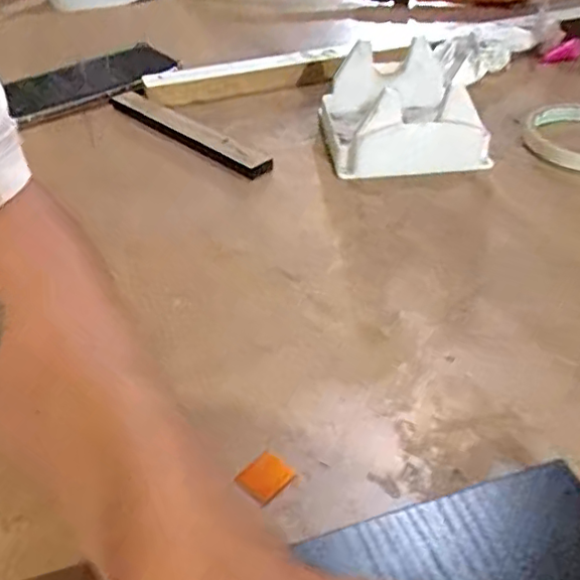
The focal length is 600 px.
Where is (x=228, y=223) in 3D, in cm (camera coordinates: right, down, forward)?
(-3.9, -4.2, 38.0)

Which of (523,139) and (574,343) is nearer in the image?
(574,343)

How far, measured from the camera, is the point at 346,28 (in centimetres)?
67.1

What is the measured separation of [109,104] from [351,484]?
397 millimetres

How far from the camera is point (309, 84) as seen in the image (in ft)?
1.748

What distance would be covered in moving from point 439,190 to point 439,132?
38 millimetres

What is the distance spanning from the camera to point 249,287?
32.6 centimetres

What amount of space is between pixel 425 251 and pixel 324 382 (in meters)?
0.113

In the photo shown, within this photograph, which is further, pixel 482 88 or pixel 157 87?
pixel 482 88

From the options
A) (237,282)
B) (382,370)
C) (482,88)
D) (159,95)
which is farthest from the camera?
(482,88)

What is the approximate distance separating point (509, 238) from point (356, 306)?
0.352 ft

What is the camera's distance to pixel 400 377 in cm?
27.8

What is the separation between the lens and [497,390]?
10.56 inches

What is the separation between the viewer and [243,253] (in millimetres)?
351

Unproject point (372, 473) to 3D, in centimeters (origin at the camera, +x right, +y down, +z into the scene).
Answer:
(3.2, 7.2, 23.8)

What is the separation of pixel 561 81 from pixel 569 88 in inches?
1.40

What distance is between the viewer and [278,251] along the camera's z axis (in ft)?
1.160

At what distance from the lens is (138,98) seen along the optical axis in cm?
50.0

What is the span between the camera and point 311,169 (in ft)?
1.398

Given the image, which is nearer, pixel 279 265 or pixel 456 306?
pixel 456 306

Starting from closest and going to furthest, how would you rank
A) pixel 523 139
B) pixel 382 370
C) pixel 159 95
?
pixel 382 370
pixel 523 139
pixel 159 95

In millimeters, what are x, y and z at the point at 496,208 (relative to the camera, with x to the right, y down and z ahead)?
(132, -52, 383)

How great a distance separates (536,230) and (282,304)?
163mm
